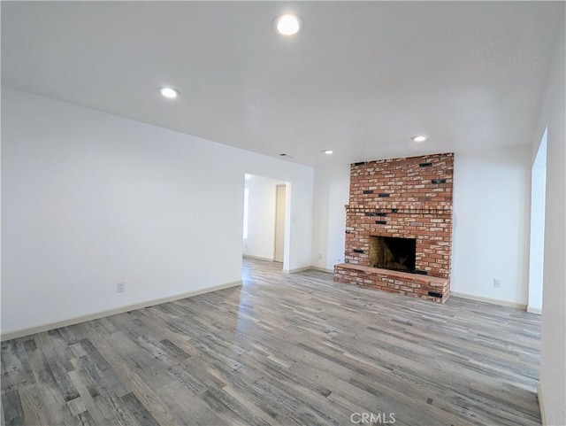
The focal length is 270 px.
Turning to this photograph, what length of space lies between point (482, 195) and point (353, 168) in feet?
7.55

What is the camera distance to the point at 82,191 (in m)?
3.06

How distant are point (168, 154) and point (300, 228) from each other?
334cm

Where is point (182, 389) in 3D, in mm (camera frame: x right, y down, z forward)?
(-734, 1286, 1980)

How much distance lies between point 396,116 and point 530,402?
2659 mm

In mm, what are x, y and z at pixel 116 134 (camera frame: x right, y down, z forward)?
(-2038, -962, 3312)

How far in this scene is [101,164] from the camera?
3203 millimetres

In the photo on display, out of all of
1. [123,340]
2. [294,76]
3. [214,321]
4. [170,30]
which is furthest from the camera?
[214,321]

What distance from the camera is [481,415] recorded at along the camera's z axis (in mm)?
1802

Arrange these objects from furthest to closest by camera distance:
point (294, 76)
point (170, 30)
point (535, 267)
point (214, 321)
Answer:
point (535, 267) > point (214, 321) > point (294, 76) > point (170, 30)

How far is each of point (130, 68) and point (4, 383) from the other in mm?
2550

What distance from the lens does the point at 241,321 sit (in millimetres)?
3221

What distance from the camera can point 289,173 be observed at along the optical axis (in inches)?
230

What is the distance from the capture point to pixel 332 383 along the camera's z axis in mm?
2086

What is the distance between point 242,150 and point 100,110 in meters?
2.16

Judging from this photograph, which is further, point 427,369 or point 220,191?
point 220,191

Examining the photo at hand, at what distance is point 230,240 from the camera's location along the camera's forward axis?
4652mm

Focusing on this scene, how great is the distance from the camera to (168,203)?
3.84m

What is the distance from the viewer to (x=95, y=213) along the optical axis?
10.4 feet

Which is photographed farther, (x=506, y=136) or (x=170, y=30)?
(x=506, y=136)

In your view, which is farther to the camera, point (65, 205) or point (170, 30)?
point (65, 205)

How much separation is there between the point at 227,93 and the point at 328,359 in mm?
2612

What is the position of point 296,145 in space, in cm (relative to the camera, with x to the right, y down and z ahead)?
(22, -108, 436)
